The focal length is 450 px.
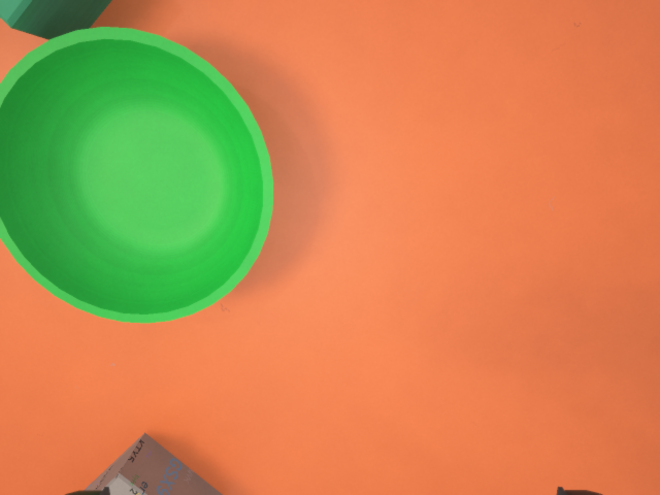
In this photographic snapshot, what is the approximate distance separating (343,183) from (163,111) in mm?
63

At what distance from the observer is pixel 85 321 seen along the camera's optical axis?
0.167 metres

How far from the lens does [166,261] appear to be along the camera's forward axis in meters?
0.153

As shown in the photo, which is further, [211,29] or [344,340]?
[344,340]

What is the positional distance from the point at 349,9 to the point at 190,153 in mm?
68

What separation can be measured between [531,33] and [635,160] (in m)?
0.055

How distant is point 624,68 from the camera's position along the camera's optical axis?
0.467ft

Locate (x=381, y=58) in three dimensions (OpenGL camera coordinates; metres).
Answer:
(0.016, 0.060, -0.142)

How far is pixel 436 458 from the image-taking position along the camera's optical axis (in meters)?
0.180

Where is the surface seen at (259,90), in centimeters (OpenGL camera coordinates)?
(-2.3, 5.1, -14.5)

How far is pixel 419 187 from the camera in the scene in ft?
0.501

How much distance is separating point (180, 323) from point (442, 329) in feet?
0.320

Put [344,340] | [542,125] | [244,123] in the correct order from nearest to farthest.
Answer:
[244,123], [542,125], [344,340]

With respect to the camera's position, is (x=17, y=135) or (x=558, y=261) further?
(x=558, y=261)

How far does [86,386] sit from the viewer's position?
17.4cm

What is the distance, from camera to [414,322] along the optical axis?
165 mm

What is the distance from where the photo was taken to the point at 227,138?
14.0cm
